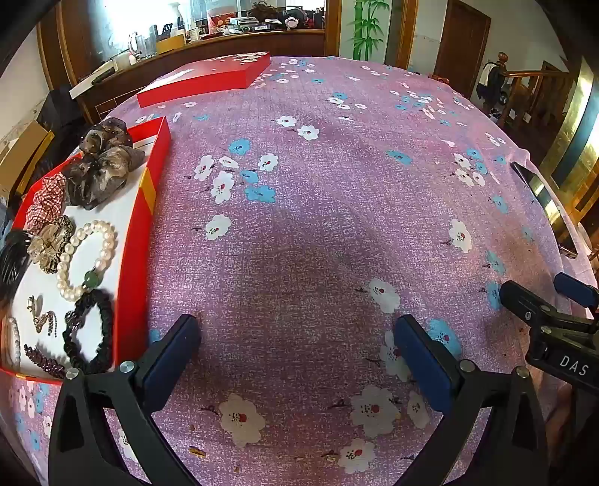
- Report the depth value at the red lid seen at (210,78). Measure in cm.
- approx. 28.8 centimeters
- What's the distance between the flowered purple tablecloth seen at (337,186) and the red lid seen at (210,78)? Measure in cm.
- approx. 32.5 centimeters
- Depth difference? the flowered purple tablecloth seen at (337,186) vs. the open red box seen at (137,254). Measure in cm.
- approx. 5.2 centimeters
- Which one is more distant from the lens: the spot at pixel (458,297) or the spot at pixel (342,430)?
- the spot at pixel (458,297)
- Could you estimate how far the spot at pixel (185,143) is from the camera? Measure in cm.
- approx. 20.7 centimeters
